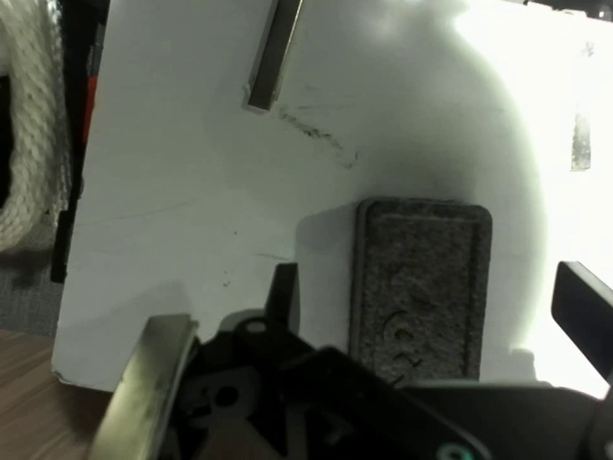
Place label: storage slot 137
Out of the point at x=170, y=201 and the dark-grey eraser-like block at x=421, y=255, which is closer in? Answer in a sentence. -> Checking the point at x=170, y=201 against the dark-grey eraser-like block at x=421, y=255, the one with less depth is the dark-grey eraser-like block at x=421, y=255.
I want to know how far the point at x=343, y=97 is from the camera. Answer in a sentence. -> In this image, the depth of the point at x=343, y=97 is roughly 8.2 inches.
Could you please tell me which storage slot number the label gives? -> The label gives storage slot 137.
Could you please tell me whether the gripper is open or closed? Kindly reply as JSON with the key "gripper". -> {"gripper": "open"}
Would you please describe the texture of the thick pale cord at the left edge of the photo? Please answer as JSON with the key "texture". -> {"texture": "braided"}
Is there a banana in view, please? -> No, there isn't.
